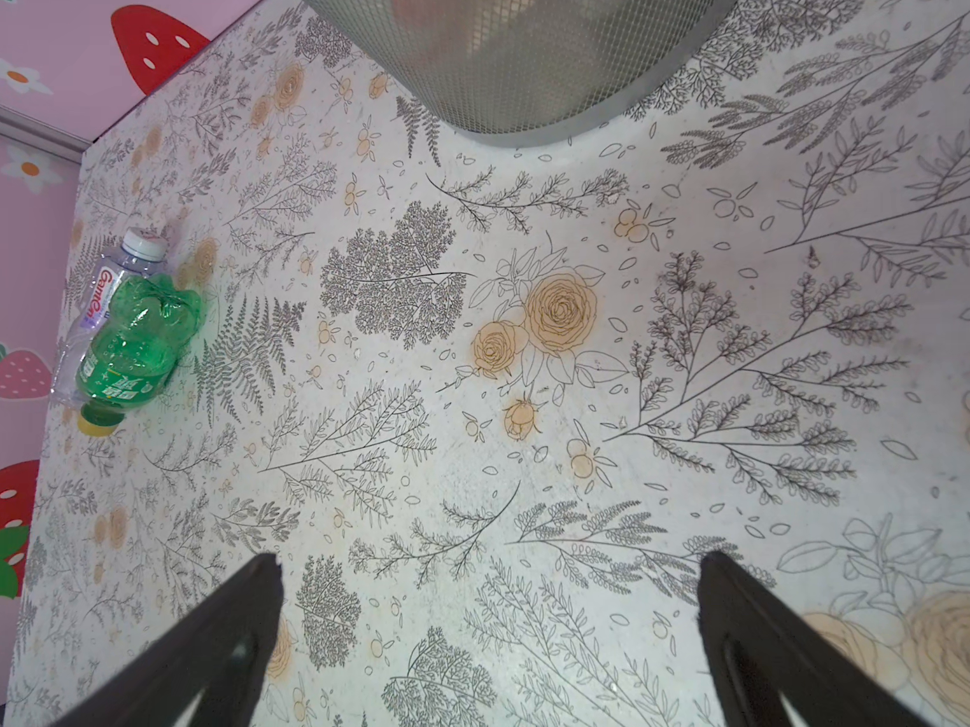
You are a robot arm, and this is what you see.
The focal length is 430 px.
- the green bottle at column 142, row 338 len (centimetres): 16.0
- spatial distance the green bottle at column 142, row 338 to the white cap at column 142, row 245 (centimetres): 10.1
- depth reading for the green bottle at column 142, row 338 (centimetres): 36.3
